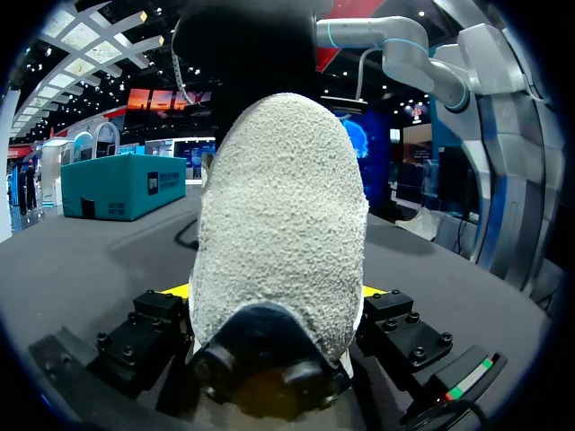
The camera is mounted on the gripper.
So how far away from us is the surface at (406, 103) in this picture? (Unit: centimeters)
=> 377 centimeters.
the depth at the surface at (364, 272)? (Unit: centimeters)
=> 20 centimeters.
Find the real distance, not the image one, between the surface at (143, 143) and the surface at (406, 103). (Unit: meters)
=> 7.80 meters.
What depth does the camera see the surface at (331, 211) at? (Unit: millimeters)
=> 61 millimeters.
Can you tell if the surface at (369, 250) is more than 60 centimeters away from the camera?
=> Nope.
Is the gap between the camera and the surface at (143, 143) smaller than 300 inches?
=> Yep.
